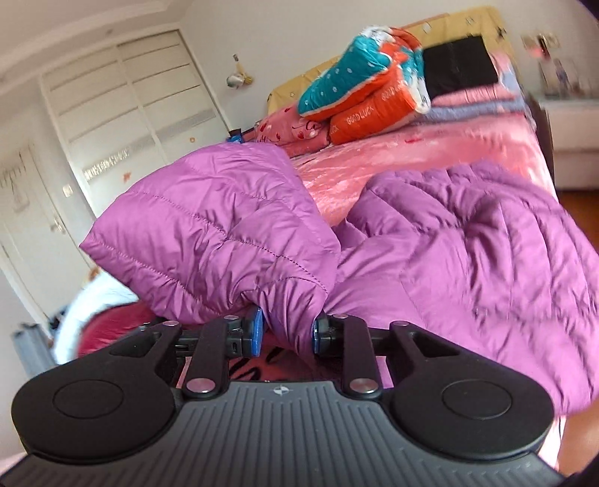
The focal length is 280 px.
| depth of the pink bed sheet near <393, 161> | 0.770 metres |
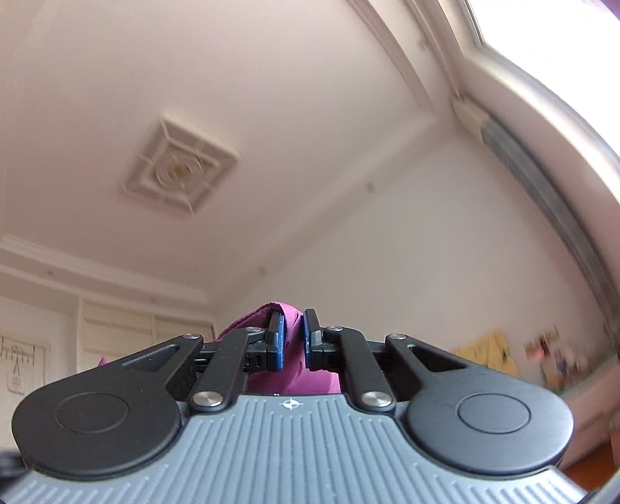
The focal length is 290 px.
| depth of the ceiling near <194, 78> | 1.342 metres |
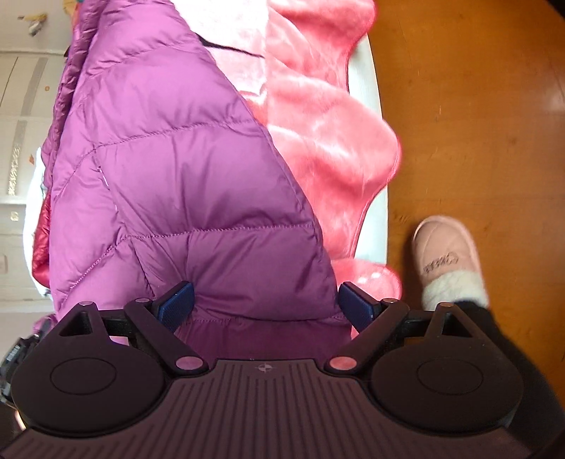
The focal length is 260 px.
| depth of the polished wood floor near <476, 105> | 0.362 metres |
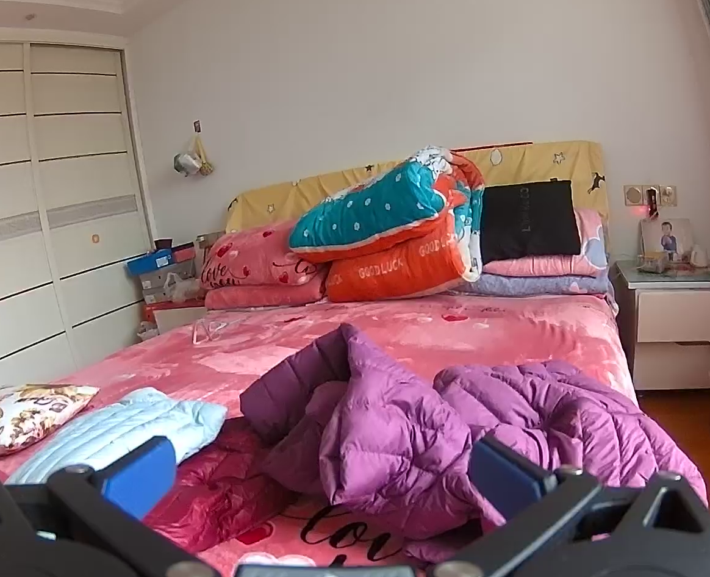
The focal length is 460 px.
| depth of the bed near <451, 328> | 1.206 metres |
